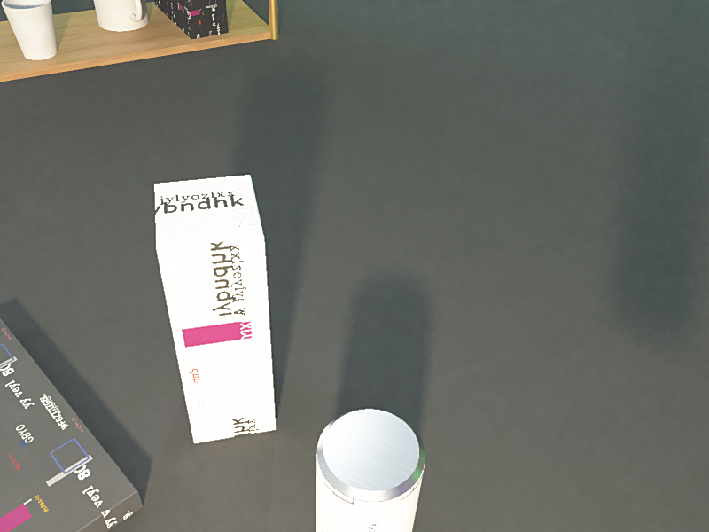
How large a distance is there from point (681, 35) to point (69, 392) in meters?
1.21

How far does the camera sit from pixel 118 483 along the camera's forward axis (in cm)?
49.6

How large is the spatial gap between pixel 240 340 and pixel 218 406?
2.87 inches

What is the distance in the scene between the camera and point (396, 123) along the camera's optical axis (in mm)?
963

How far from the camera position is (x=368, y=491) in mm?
389

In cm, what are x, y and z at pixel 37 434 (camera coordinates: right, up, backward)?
(-24.5, -13.0, -52.5)

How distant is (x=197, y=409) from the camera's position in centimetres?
52.4

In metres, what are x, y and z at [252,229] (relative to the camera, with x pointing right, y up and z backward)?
(-0.065, 0.024, -0.435)

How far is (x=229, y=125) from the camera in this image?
94.1 centimetres

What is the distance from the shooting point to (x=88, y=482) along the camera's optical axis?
0.49m

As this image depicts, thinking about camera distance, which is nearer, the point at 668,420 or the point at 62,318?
the point at 668,420

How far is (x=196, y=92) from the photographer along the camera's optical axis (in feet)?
3.32

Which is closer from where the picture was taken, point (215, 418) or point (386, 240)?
point (215, 418)

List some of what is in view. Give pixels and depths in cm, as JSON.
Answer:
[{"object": "box", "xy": [217, 302], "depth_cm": 45.8}, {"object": "can", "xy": [368, 473], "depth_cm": 39.8}]

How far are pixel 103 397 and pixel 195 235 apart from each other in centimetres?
23.3

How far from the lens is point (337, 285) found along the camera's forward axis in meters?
0.70

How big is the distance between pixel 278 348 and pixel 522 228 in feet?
1.08

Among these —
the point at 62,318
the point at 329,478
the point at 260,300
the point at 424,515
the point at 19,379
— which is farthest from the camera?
the point at 62,318
